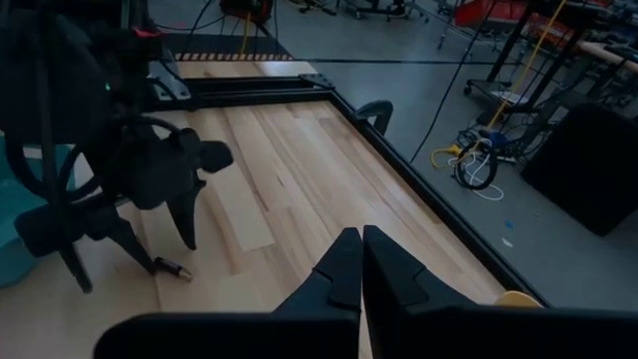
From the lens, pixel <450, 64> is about 3.89 metres away.
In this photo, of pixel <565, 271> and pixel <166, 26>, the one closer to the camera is pixel <565, 271>.
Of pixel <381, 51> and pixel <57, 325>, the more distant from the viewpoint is pixel <381, 51>.
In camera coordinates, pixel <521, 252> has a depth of 1.75 metres.
